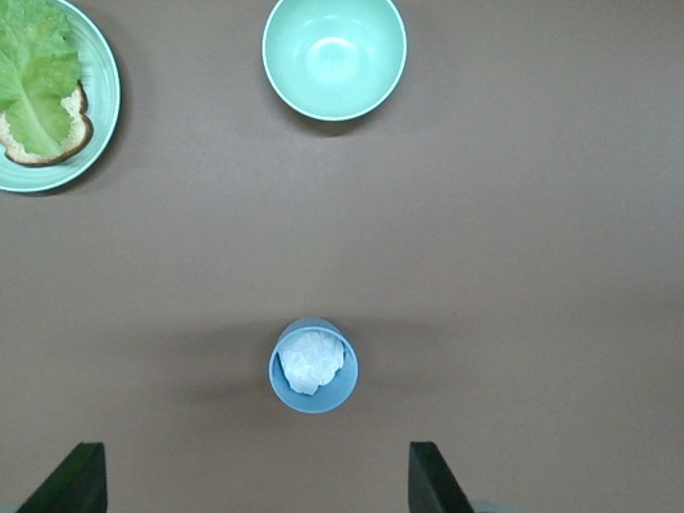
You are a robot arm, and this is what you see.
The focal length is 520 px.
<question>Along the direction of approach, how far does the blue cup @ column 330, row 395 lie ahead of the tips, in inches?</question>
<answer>In the pointing direction, the distance still to close between the jaws and the blue cup @ column 330, row 395 is 12.3 inches.</answer>
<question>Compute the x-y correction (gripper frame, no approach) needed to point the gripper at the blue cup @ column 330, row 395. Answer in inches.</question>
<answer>The in-plane displacement from the gripper axis to the blue cup @ column 330, row 395 amounts to 1.8 inches right and 3.7 inches down.</answer>
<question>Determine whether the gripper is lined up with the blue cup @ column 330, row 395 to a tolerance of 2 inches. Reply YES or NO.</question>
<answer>NO</answer>
